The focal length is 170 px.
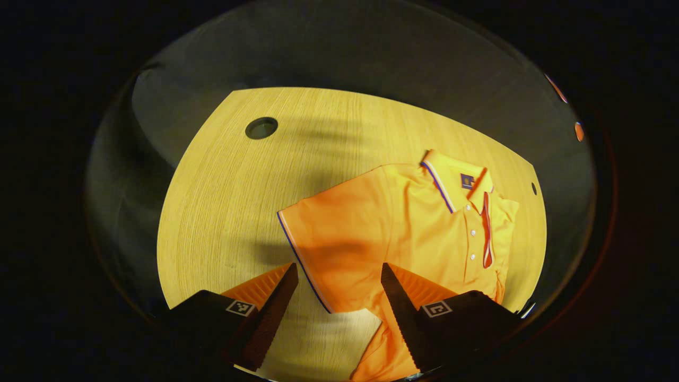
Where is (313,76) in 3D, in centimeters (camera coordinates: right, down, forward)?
(-5.9, -29.9, 29.1)

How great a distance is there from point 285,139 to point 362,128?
140 mm

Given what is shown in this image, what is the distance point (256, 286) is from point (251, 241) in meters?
0.112

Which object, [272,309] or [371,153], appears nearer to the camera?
[272,309]

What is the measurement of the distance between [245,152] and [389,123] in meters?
0.275

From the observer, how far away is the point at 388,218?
224 millimetres

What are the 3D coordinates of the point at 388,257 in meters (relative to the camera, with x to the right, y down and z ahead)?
(0.063, 0.093, 0.201)

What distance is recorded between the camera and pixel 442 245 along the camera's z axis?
8.35 inches

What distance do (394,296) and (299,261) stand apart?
125 mm

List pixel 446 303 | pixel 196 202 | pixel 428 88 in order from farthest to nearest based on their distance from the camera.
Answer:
pixel 428 88
pixel 196 202
pixel 446 303

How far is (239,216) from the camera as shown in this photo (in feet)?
0.667

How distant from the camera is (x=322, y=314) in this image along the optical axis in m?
0.167

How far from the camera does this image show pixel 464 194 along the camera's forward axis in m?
0.254

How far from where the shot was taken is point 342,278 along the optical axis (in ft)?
0.600

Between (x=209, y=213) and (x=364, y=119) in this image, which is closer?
(x=209, y=213)

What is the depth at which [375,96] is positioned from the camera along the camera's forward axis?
0.338 m

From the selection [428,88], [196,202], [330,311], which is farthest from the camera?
[428,88]

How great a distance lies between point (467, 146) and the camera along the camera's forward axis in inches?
12.63

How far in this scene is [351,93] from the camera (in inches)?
13.07

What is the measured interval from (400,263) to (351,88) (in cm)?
40.6

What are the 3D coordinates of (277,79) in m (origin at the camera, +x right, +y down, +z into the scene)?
(-0.148, -0.308, 0.292)

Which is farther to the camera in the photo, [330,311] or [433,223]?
[433,223]

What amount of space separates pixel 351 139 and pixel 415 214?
0.567ft
